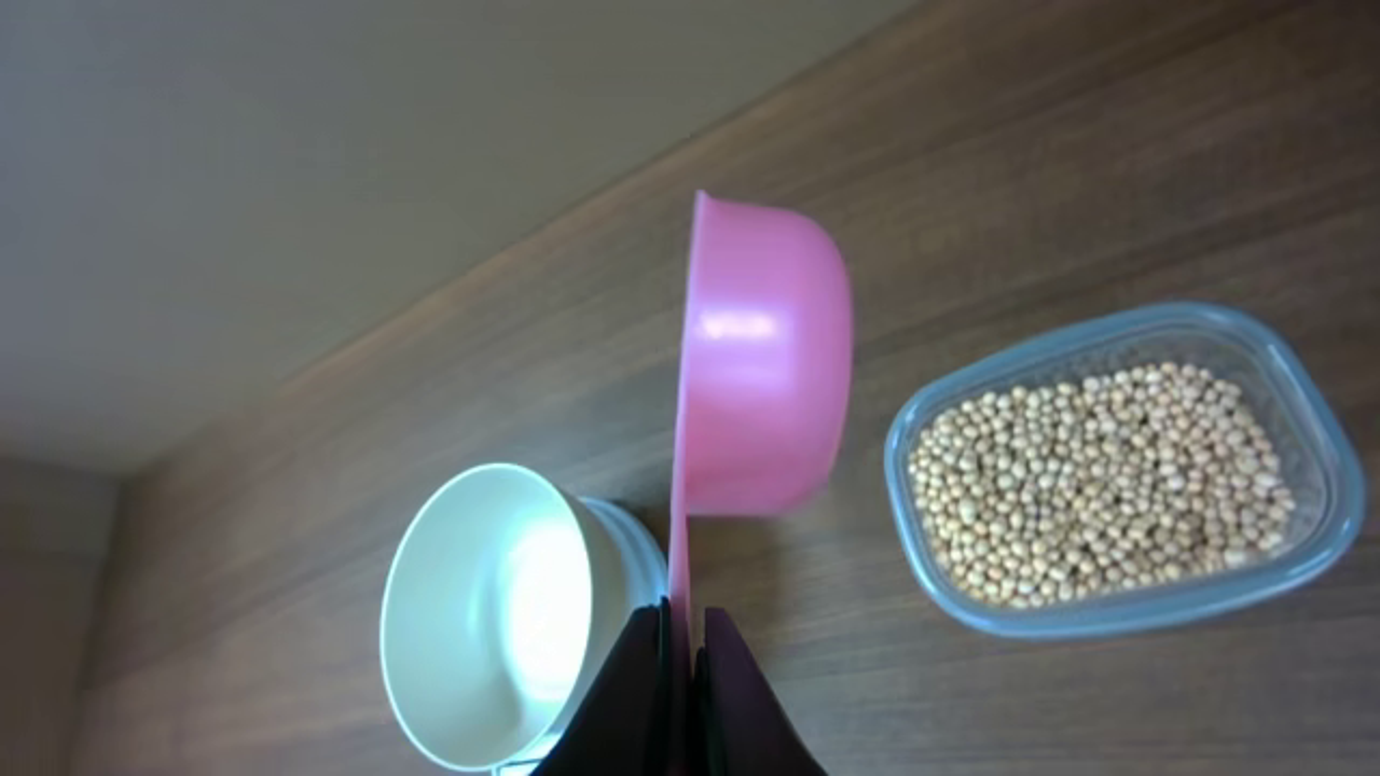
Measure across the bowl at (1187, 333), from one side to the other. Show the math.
True size: about 12.3 cm
Edges: (1083, 324), (1163, 627)
Size in pixels = sqrt((1163 - 1083)^2 + (627 - 324)^2) = 313 px
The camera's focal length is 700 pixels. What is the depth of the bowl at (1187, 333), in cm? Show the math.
Depth = focal length * true size / size in pixels = 700 * 12.3 / 313 = 27.5 cm
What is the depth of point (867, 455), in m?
0.407
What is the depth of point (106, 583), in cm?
88.5
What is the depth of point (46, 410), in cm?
75.7
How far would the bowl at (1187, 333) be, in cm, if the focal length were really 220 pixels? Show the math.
Depth = focal length * true size / size in pixels = 220 * 12.3 / 313 = 8.6 cm
